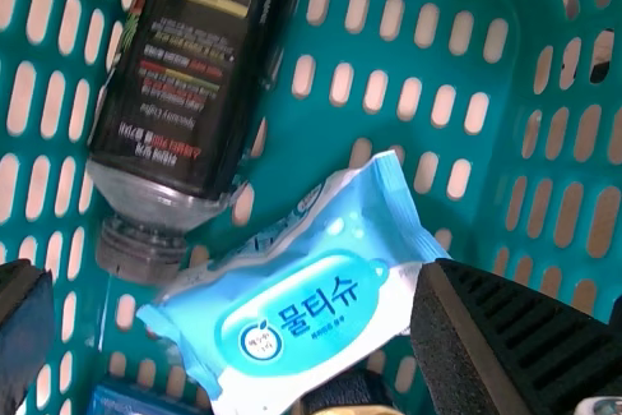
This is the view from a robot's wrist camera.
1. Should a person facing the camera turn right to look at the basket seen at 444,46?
No
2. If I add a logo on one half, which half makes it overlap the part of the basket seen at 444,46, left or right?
Right
